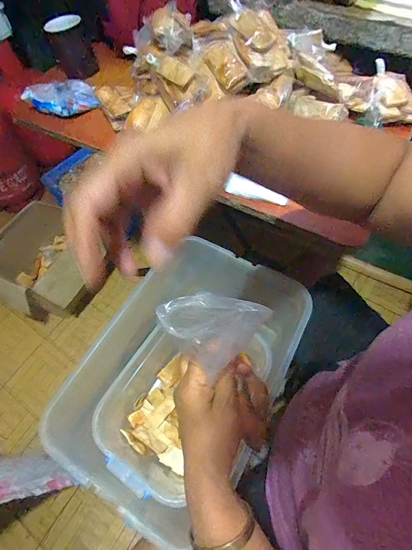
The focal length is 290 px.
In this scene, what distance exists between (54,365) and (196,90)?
102.5 centimetres

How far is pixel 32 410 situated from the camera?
0.980 meters

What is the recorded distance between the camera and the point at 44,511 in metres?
0.867

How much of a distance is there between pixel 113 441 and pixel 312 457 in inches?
17.45

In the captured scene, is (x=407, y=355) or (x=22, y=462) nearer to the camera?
(x=407, y=355)

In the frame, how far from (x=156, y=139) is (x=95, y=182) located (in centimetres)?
4.2

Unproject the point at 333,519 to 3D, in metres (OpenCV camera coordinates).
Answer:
(0.096, 0.183, 0.216)

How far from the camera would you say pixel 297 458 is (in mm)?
345

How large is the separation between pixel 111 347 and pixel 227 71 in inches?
23.04

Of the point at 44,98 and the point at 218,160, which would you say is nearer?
the point at 218,160

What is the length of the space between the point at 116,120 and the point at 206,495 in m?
0.586

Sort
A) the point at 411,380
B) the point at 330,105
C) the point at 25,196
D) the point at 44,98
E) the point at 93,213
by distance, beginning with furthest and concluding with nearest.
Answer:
the point at 25,196 → the point at 44,98 → the point at 330,105 → the point at 411,380 → the point at 93,213

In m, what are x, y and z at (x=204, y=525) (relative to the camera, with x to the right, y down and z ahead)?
(-0.001, 0.199, 0.228)

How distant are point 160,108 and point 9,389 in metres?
1.078

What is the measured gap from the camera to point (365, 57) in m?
0.554

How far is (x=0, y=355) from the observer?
42.70 inches

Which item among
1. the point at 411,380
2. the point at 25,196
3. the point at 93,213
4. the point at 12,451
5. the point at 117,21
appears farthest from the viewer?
the point at 25,196

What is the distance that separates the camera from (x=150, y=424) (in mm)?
634

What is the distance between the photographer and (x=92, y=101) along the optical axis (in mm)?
583

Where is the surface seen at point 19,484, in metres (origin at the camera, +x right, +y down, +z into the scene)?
(-0.349, 0.393, 0.537)

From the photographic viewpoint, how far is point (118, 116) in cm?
53.0

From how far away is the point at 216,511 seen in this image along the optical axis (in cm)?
22.9

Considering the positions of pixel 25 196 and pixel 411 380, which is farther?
pixel 25 196
